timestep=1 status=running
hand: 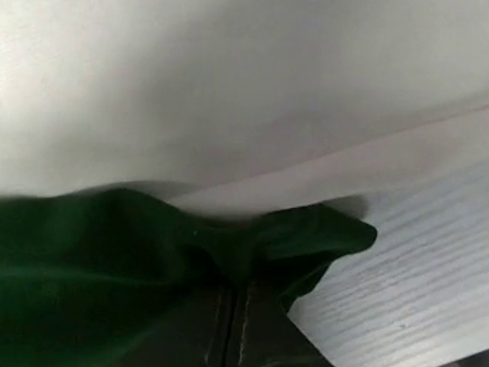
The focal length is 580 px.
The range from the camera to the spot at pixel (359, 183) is 13.2 centimetres.
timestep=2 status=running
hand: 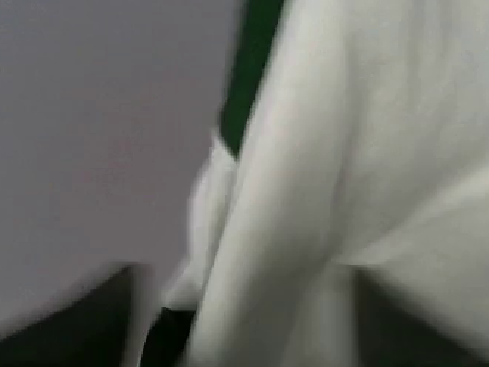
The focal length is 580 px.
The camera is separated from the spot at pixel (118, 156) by 27.0 centimetres.
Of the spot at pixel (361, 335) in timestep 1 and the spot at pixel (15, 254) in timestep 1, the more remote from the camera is the spot at pixel (361, 335) in timestep 1.
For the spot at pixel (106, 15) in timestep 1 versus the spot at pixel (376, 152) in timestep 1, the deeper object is the spot at pixel (376, 152) in timestep 1.
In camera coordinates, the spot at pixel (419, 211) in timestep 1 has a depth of 13.9 centimetres.
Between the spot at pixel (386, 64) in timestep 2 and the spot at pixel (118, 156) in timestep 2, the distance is 15.0 centimetres.
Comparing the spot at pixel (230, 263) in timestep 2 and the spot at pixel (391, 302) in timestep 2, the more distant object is the spot at pixel (230, 263) in timestep 2.
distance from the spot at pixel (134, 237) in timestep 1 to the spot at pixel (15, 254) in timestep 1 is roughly 2.6 centimetres
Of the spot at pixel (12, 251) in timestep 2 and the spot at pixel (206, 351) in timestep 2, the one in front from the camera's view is the spot at pixel (206, 351) in timestep 2.
